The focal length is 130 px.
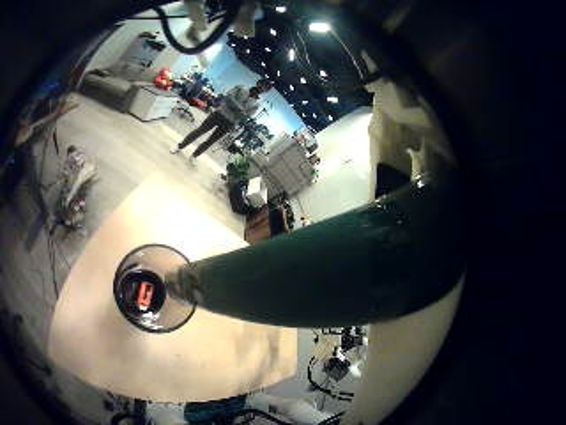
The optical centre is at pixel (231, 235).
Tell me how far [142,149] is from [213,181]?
3.972ft

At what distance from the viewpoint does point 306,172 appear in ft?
6.206

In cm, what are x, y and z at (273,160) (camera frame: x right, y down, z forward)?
(67.1, -118.6, 185.3)

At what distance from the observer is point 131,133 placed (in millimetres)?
1292

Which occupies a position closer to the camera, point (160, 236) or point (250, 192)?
point (160, 236)

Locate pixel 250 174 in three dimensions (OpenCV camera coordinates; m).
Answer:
(0.329, -1.024, 2.081)

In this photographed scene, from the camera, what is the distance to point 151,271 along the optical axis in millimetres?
265

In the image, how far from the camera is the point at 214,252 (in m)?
0.563

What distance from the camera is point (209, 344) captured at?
1.203 feet

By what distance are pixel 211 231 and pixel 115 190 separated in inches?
46.55

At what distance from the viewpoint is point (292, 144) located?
1602 mm

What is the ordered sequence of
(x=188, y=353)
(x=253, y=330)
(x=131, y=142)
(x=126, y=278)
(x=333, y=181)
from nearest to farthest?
(x=126, y=278)
(x=188, y=353)
(x=253, y=330)
(x=131, y=142)
(x=333, y=181)

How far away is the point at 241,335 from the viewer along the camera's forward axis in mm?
465

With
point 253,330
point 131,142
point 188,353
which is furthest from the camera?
point 131,142

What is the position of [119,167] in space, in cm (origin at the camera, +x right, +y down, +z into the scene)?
(-122.0, -74.9, 106.6)

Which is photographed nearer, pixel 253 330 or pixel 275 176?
pixel 253 330

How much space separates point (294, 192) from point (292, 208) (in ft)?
1.330

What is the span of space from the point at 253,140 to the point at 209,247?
4.273 metres

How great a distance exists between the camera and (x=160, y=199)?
18.70 inches

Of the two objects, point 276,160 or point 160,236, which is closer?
point 160,236

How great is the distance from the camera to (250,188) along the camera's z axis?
1994 mm

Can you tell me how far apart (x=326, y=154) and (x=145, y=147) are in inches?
120.78

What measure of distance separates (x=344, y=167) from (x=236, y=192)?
1886mm
